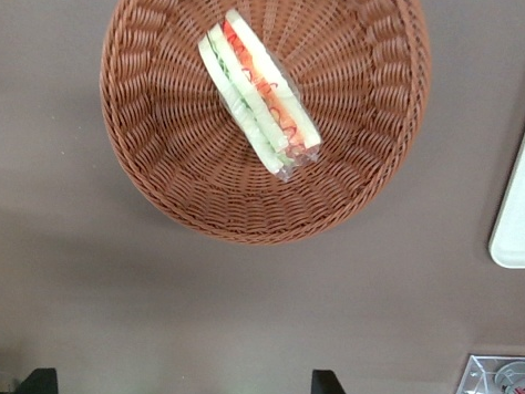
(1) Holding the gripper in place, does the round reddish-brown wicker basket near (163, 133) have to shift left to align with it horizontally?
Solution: nope
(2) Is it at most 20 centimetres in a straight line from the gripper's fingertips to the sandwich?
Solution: nope
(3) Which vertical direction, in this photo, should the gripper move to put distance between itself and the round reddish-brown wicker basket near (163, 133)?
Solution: down
